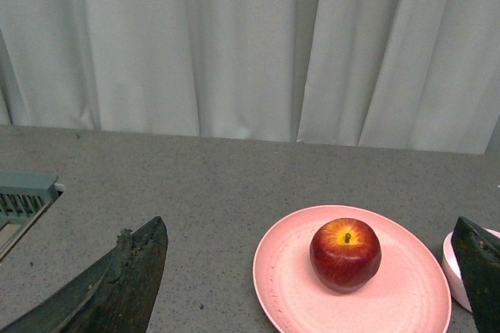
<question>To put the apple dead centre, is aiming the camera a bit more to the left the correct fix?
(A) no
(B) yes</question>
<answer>A</answer>
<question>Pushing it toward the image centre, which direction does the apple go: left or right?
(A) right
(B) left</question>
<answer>B</answer>
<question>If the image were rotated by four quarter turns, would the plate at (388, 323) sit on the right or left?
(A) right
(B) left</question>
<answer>A</answer>
